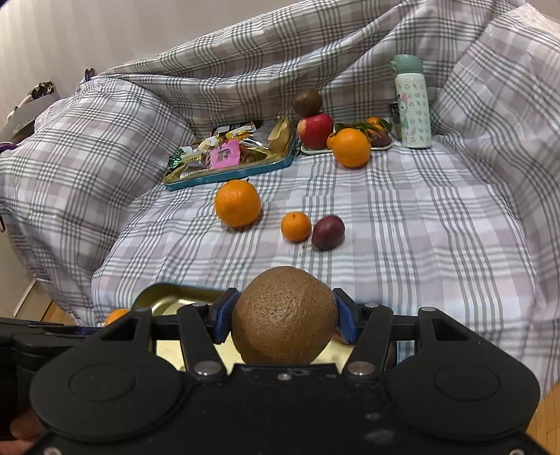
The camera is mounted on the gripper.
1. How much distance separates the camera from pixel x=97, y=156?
44.0 cm
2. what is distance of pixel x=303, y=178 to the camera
45.4 cm
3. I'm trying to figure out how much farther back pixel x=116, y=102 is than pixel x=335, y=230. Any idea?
20.9 cm
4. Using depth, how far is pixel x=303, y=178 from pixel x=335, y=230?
17.7 cm
